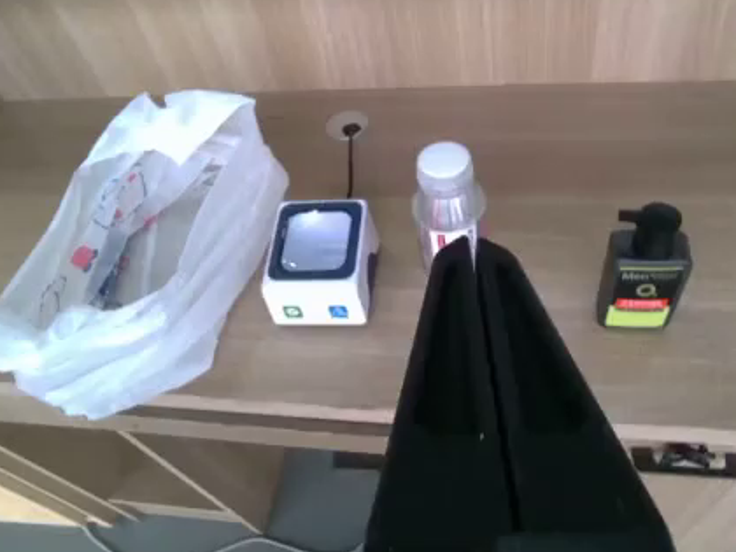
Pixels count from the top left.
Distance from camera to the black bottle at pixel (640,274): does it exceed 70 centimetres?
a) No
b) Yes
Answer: a
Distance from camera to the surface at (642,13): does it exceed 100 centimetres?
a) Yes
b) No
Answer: b
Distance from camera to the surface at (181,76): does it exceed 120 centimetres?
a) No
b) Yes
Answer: a
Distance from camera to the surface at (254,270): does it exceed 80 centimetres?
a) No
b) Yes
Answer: a
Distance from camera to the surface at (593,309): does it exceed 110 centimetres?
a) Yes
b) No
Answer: b
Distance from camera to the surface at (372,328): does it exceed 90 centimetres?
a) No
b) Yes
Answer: a
